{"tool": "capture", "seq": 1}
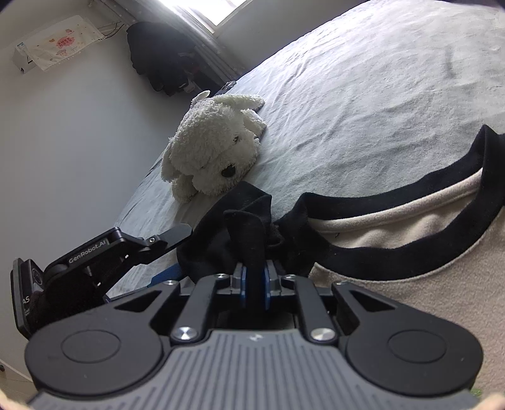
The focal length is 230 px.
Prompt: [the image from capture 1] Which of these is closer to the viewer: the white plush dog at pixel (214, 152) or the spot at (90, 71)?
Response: The white plush dog at pixel (214, 152).

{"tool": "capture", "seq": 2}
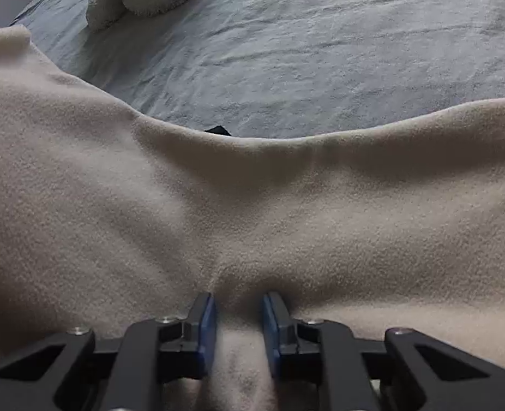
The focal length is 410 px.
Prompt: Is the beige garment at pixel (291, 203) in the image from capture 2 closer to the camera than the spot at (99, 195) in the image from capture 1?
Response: Yes.

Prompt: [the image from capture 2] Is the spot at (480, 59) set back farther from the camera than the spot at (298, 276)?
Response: Yes.

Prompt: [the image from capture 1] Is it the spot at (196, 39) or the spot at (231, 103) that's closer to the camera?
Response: The spot at (231, 103).

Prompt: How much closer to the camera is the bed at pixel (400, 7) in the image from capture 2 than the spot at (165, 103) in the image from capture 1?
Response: 1.82 m.

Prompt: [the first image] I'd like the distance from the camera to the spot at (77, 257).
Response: 0.13 m.

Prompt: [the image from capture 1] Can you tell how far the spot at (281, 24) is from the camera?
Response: 1.66 m.

